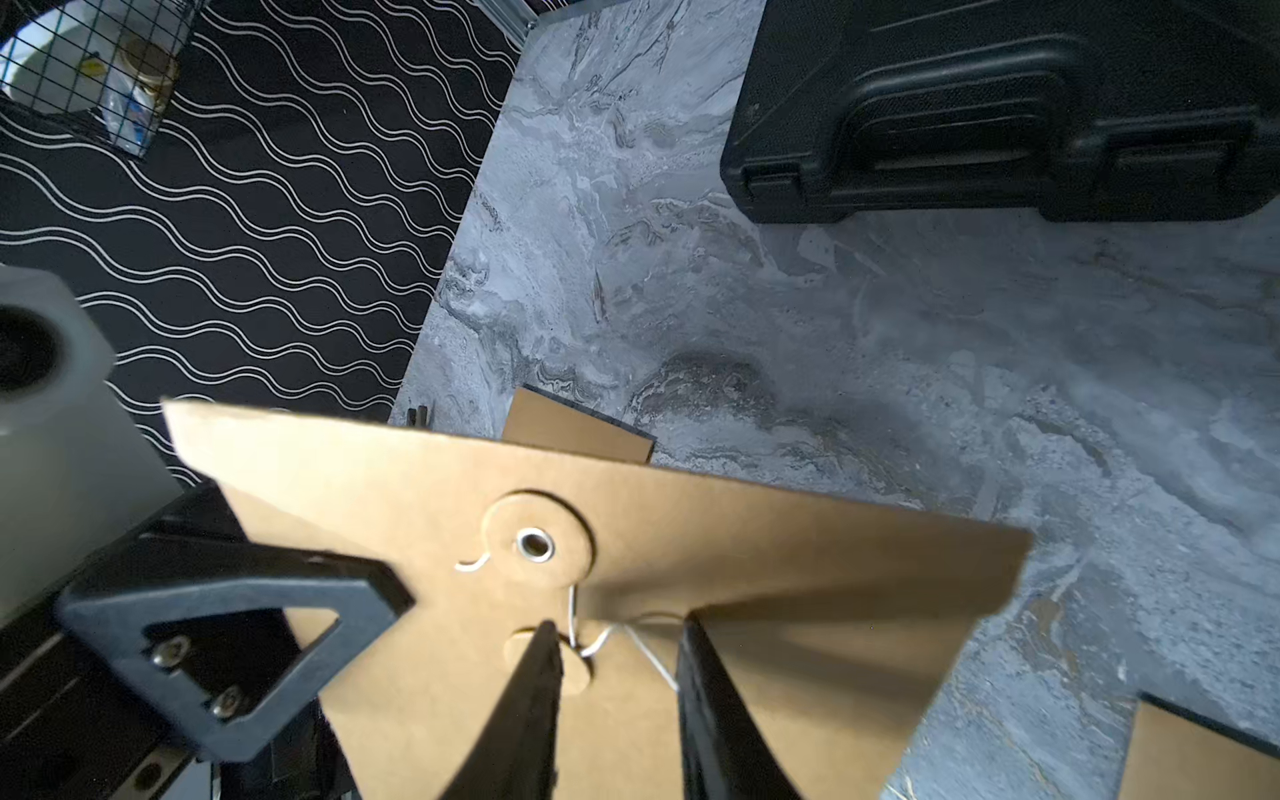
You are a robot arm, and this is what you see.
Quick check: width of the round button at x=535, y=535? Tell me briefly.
0.9 inches
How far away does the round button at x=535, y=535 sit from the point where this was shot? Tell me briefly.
Roughly 3.5 inches from the viewpoint.
